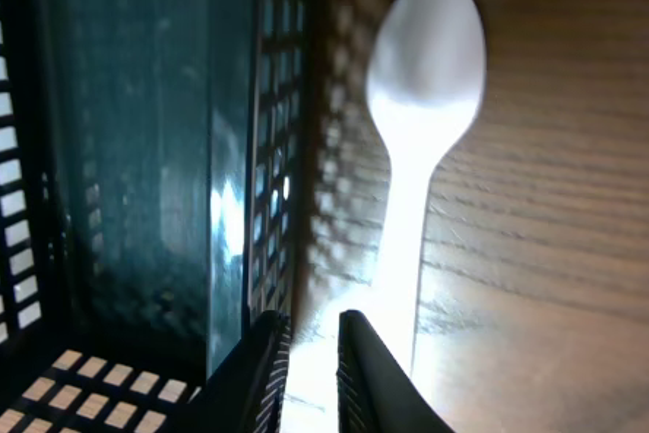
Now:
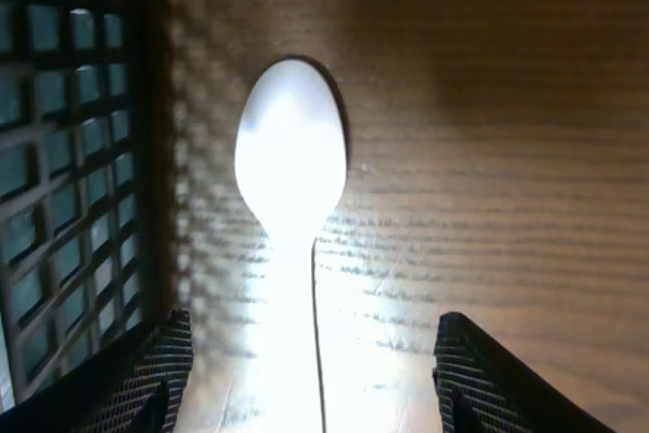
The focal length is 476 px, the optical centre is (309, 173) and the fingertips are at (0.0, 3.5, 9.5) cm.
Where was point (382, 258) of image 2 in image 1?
[500, 193]
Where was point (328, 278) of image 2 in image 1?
[440, 208]
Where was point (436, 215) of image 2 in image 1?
[565, 154]
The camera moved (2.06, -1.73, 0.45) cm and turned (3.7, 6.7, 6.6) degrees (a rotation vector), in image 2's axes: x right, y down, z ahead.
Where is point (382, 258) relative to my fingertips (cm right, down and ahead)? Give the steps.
Same point in image 1: (500, 193)
Lens distortion: small
Without the rotation = (500, 193) rotated by (-3.7, -6.7, -6.6) degrees = (441, 204)
Parallax in x = 441 - 382 = 59 px
Pixels from centre = 441 - 309 = 132 px
Depth = (focal length * move right - pixels from centre * move ahead) / parallax = (476 * 2.06 - 132 * 0.45) / 59 = (980.56 - 59.4) / 59 = 921.16 / 59 = 15.6 cm
Right of the camera = (x - centre x) * depth / focal length = (382 - 309) * 15.6 / 476 = 2.4 cm
Down from the camera = (y - centre y) * depth / focal length = (258 - 173) * 15.6 / 476 = 2.8 cm
Offset = (right, down, depth) - fingertips = (2.4, 2.8, 15.6) - (0.0, 3.5, 9.5) = (2.4, -0.7, 6.1) cm
Between the fingers? no
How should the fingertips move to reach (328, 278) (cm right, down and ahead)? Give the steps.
Same point in image 1: (440, 208)
Lens distortion: small
Without the rotation = (440, 208) rotated by (-3.7, -6.7, -6.6) degrees = (387, 226)
Parallax in x = 387 - 328 = 59 px
Pixels from centre = 387 - 309 = 78 px
Depth = (focal length * move right - pixels from centre * move ahead) / parallax = (476 * 2.06 - 78 * 0.45) / 59 = (980.56 - 35.1) / 59 = 945.46 / 59 = 16.0 cm
Right of the camera = (x - centre x) * depth / focal length = (328 - 309) * 16.0 / 476 = 0.6 cm
Down from the camera = (y - centre y) * depth / focal length = (278 - 173) * 16.0 / 476 = 3.5 cm
Offset = (right, down, depth) - fingertips = (0.6, 3.5, 16.0) - (0.0, 3.5, 9.5) = (0.6, 0.0, 6.5) cm
Between the fingers? no
